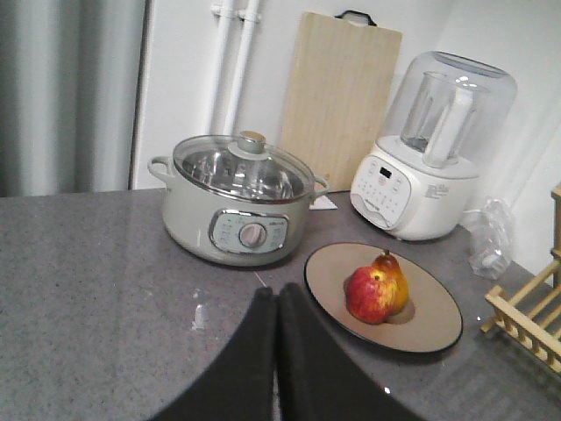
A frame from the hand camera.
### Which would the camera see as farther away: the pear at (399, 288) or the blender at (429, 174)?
blender

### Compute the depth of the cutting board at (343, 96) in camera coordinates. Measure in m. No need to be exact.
0.97

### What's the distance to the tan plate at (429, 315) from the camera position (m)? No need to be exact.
0.67

